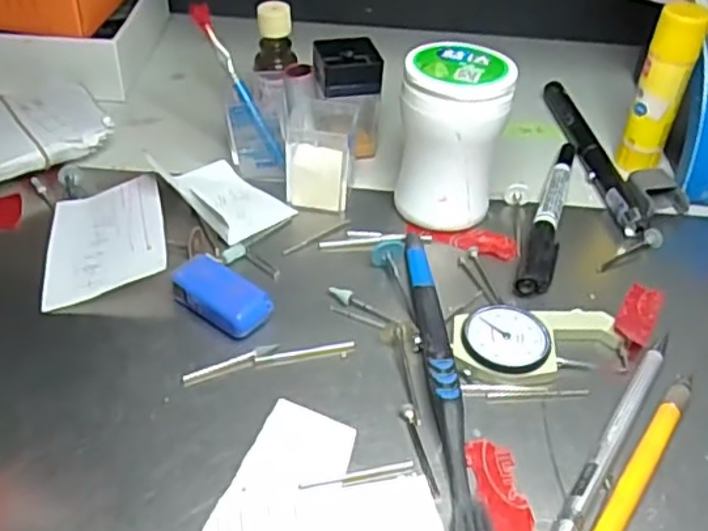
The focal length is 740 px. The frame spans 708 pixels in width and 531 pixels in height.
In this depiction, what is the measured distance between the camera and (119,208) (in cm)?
37.2

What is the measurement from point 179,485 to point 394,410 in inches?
3.44

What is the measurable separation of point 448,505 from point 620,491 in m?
0.064

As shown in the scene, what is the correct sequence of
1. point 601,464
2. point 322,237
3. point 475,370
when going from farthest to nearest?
point 322,237 → point 475,370 → point 601,464

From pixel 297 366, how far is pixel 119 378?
73mm

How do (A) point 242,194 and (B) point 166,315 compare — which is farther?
(A) point 242,194

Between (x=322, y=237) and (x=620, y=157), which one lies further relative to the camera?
(x=620, y=157)

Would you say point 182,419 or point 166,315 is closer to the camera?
point 182,419

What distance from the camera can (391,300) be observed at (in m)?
0.345

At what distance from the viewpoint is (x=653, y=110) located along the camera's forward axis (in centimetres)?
40.6

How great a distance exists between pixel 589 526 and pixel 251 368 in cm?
14.4

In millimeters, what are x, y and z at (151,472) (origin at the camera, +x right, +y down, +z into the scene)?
(-74, 76, 273)

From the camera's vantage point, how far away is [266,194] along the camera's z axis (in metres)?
0.400

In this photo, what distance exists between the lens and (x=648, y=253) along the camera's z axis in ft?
1.254

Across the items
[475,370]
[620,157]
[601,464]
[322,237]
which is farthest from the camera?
[620,157]

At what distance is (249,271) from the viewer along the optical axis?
0.355 metres

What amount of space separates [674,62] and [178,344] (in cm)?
28.8

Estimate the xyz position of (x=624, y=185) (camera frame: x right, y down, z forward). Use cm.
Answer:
(14.6, -4.3, 40.3)

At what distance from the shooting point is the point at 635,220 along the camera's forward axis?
386 mm

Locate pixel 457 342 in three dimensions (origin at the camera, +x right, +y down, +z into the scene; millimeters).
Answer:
(44, 33, 318)

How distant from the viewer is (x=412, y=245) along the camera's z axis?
36.5 centimetres

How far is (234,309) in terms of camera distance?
0.320m

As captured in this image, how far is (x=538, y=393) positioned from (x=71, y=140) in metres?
0.274
